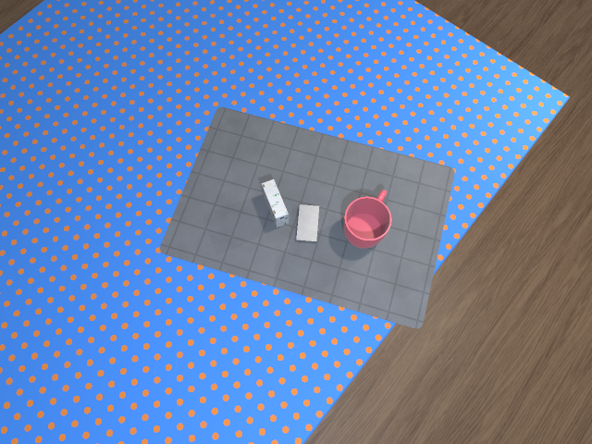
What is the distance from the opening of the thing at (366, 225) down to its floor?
57 millimetres.
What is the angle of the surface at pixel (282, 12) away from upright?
90 degrees.
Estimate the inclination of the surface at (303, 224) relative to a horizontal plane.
0 degrees.
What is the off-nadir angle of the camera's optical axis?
20 degrees.
